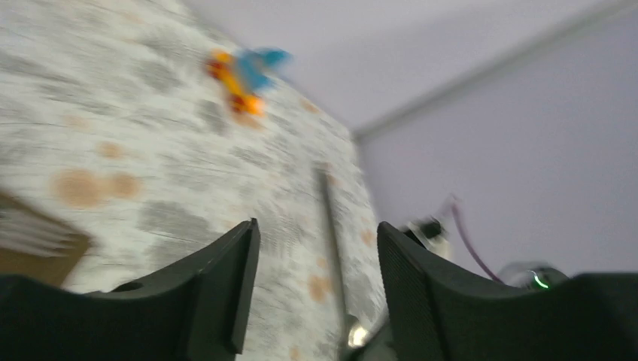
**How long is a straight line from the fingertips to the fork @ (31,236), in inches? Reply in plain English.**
Right now, the fork @ (31,236) is 9 inches from the gripper tips.

